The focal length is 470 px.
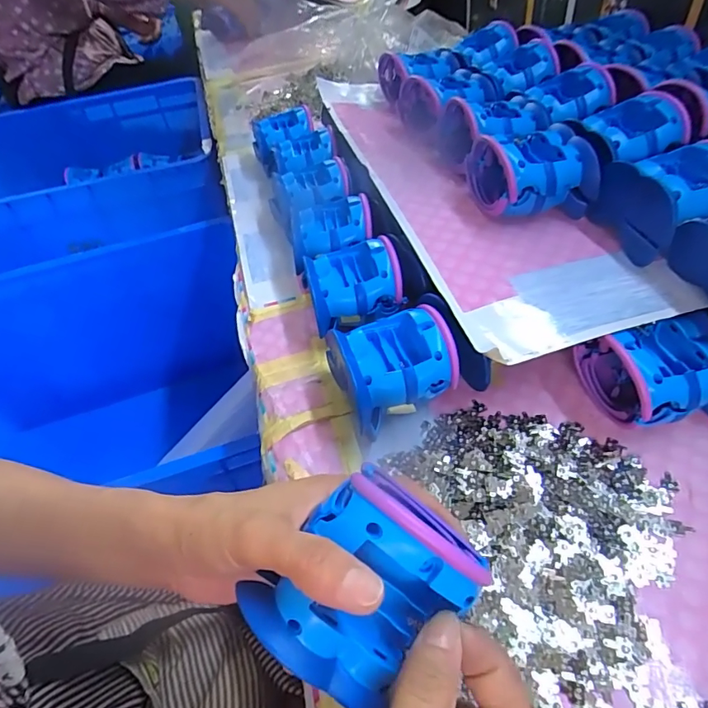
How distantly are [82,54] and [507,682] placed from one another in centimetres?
162.5

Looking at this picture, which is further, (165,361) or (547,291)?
(165,361)

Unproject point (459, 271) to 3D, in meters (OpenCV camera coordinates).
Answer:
(0.088, -0.069, 0.397)

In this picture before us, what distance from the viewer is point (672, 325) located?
35.6cm

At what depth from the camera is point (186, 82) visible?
1.22m

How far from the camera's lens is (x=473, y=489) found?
1.086ft

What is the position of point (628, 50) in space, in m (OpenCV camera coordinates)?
(0.342, -0.378, 0.591)

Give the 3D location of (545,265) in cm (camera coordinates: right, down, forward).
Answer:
(16.0, -7.4, 39.6)

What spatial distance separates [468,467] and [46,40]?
1.49m

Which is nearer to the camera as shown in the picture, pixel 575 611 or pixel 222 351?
pixel 575 611

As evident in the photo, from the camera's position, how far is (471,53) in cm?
64.2

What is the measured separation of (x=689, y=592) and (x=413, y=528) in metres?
0.21

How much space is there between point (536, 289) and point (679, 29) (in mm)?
510

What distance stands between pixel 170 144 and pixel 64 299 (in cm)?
64.9

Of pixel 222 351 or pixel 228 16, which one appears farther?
pixel 228 16

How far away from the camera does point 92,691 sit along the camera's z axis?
34.8 centimetres

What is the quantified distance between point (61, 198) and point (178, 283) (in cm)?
26.6

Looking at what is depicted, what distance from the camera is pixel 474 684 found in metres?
0.20

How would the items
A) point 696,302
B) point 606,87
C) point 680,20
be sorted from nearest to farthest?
point 696,302
point 606,87
point 680,20

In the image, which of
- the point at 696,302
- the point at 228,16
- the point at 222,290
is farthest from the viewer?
the point at 228,16

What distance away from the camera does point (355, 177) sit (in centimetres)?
55.2

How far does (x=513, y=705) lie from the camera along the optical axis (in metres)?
0.20

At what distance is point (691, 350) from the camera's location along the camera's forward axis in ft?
1.13
